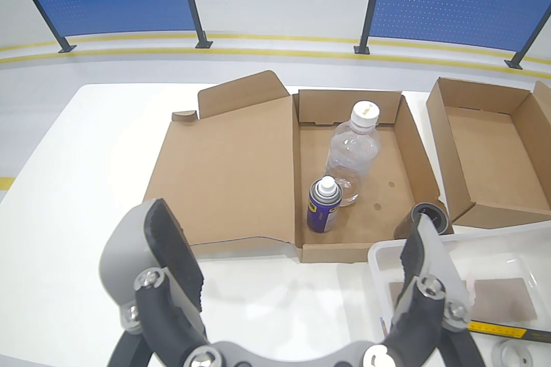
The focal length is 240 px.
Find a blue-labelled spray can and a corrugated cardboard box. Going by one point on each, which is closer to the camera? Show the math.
Blue-labelled spray can: pixel (325, 194), depth ≈ 31.3 cm
Corrugated cardboard box: pixel (235, 174), depth ≈ 40.8 cm
Depths: 31.3 < 40.8
Answer: blue-labelled spray can
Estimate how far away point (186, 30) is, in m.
2.181
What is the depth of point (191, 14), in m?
2.065
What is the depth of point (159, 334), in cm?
7.0
